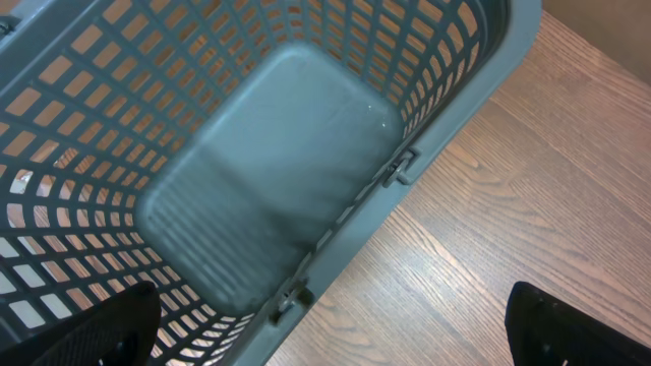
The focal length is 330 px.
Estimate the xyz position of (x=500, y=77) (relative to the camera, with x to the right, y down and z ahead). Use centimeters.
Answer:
(10.6, -6.5, 20.0)

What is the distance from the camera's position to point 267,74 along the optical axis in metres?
0.487

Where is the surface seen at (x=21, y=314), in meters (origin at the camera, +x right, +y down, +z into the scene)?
(-0.225, 0.096, 0.241)

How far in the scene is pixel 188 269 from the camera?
448 millimetres

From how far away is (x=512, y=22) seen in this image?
0.203 meters

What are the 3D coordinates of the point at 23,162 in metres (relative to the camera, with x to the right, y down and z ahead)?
(-0.275, -0.020, 0.296)

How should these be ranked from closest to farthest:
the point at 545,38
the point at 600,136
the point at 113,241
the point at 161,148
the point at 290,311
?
the point at 290,311
the point at 113,241
the point at 161,148
the point at 600,136
the point at 545,38

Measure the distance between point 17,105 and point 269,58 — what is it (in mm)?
295

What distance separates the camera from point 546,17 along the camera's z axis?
0.503 m

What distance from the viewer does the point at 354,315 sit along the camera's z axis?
0.446 meters

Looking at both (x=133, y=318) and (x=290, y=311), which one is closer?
(x=133, y=318)

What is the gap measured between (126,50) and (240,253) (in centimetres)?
27.2

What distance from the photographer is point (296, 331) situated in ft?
1.470

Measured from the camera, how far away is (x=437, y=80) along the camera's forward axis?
1.087ft

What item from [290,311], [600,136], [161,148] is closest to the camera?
[290,311]

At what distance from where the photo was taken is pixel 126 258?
1.263 ft

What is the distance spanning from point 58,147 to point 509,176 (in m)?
0.541

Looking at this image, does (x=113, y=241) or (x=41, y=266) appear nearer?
(x=41, y=266)

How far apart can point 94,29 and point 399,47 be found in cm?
28.8

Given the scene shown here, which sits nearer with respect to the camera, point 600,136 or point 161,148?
point 161,148

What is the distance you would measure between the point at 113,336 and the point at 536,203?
51.0 centimetres

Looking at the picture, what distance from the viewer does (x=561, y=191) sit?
0.456 m

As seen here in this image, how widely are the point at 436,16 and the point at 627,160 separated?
0.382 meters
